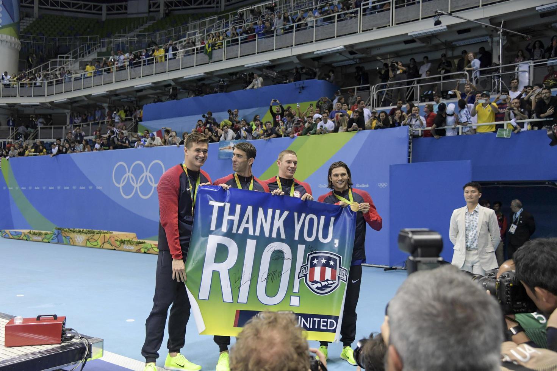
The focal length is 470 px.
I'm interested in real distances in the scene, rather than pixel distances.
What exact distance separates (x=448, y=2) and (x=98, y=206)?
13.3 meters

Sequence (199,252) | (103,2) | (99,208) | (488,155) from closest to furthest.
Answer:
(199,252) < (488,155) < (99,208) < (103,2)

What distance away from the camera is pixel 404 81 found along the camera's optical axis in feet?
41.1

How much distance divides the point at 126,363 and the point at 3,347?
45.3 inches

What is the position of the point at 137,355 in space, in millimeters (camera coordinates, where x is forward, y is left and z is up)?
(4352, 1292, -1560)

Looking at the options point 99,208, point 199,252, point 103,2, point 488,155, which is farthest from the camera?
point 103,2

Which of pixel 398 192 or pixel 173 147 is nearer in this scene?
pixel 398 192

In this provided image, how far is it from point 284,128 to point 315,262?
29.9 feet

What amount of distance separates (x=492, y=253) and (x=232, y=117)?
459 inches

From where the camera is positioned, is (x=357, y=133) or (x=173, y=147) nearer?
(x=357, y=133)

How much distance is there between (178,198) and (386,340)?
3.03 m

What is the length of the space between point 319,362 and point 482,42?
16.0 meters

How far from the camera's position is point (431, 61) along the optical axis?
54.4 ft

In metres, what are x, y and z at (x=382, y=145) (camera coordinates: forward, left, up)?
(10.41, -2.28, 0.88)

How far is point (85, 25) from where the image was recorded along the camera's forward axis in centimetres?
3300

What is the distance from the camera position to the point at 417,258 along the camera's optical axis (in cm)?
117

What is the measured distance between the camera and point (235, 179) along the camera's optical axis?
14.5ft

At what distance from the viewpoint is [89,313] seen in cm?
597

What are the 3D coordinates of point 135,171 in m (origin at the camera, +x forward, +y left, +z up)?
(15.52, 4.70, 0.47)

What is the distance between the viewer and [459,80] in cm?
1224

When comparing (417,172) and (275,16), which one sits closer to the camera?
(417,172)

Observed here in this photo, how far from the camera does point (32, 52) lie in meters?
31.6

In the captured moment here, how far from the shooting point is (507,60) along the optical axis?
15.0 m
